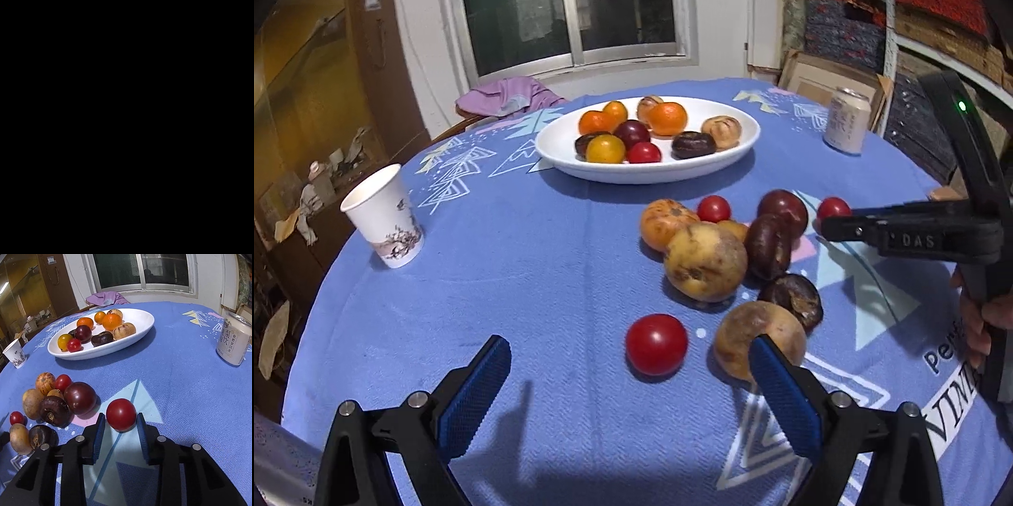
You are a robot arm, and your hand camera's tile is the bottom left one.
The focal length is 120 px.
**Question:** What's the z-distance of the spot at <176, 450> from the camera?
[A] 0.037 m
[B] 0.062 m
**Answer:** B

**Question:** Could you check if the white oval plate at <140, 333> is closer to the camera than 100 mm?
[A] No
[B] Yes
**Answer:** A

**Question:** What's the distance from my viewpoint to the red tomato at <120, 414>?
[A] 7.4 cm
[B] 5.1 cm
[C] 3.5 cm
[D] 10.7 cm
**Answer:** D

